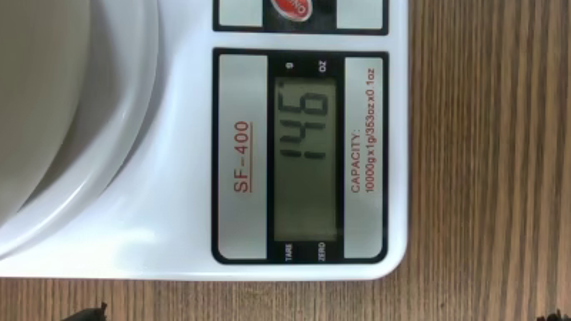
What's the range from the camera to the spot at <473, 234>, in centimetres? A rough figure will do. 16 centimetres
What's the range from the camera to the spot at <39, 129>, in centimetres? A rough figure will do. 10 centimetres
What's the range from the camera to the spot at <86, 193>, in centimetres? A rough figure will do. 15 centimetres
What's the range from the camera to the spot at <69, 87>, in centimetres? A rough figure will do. 11 centimetres
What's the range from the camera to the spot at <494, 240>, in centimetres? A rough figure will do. 15 centimetres
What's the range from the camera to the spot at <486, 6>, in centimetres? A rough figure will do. 16 centimetres
